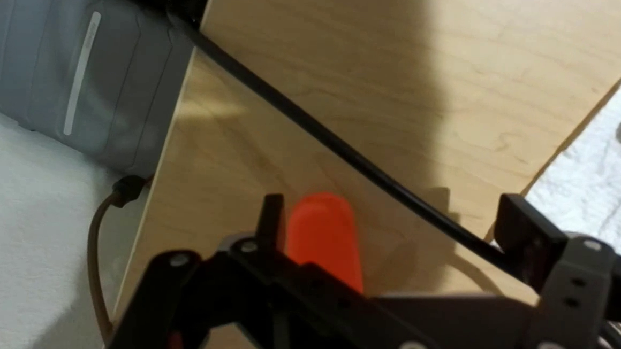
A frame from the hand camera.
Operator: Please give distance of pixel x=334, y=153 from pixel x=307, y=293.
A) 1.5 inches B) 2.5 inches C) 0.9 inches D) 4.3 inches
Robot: D) 4.3 inches
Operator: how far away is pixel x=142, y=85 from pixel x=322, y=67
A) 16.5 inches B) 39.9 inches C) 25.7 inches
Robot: C) 25.7 inches
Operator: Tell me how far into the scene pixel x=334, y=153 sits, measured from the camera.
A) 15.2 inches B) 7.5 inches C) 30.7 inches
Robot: B) 7.5 inches
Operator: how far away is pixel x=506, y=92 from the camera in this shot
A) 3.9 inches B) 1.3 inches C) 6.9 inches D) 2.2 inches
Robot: C) 6.9 inches
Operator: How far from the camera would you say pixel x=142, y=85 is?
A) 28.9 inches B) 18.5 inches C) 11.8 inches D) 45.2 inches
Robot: A) 28.9 inches
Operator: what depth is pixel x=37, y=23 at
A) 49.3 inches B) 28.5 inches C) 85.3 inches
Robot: B) 28.5 inches
